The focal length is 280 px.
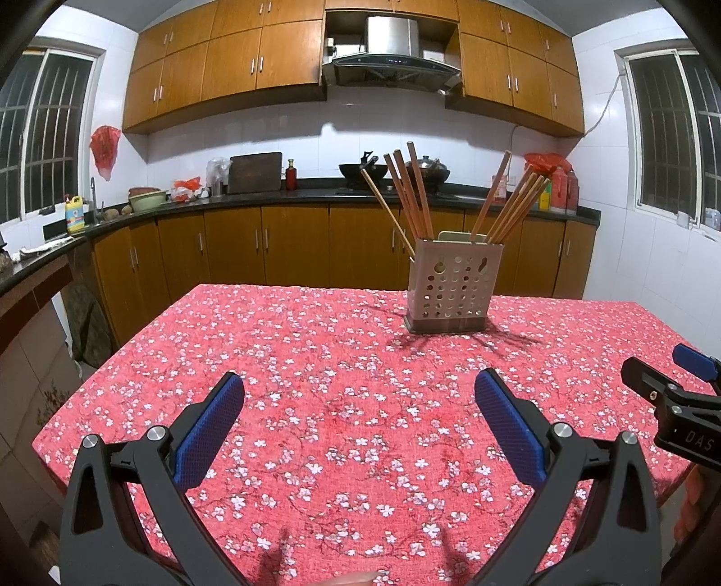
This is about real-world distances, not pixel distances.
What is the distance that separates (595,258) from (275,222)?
224.7 cm

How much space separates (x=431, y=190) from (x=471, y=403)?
1629 millimetres

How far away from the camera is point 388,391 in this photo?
0.29 meters

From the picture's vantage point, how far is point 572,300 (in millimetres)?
546

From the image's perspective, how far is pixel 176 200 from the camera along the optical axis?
1698mm

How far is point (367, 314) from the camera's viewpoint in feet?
1.52

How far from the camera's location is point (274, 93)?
4.673ft

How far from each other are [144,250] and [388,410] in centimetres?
173.4

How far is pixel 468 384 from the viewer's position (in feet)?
0.98

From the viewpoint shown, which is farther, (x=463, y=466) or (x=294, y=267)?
(x=294, y=267)

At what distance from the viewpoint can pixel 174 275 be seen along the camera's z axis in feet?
5.06

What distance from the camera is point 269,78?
128.5 centimetres

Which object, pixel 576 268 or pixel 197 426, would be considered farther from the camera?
pixel 576 268

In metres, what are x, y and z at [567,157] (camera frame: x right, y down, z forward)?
(1.783, -1.165, 1.678)

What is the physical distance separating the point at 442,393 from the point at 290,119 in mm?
2085

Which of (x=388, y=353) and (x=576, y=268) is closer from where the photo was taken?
(x=388, y=353)

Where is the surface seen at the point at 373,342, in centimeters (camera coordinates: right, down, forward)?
(1.9, 7.0, 38.7)
